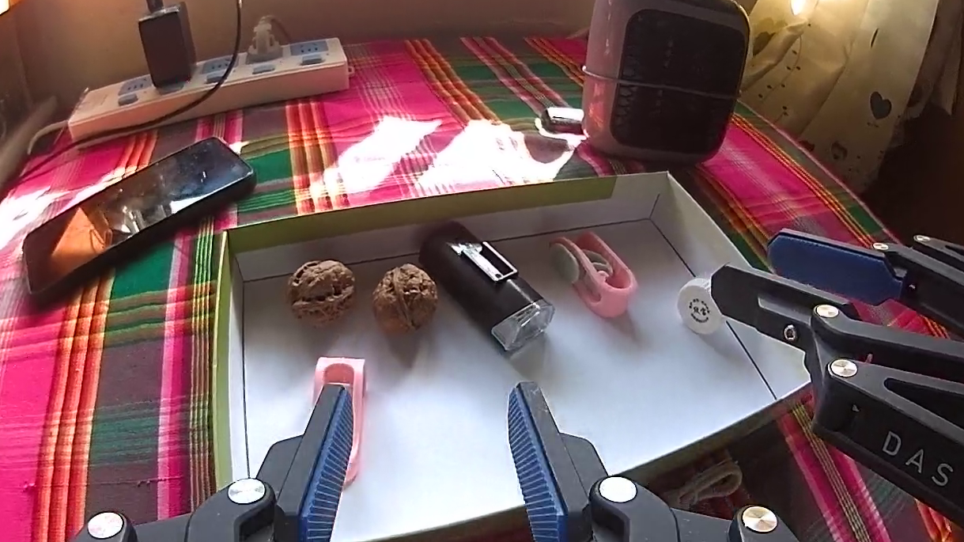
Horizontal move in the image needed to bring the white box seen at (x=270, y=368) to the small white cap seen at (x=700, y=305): right.
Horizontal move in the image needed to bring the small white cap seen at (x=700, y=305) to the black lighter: left.
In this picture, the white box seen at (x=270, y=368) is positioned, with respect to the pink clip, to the left.
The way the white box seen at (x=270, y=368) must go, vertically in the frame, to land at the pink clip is up.
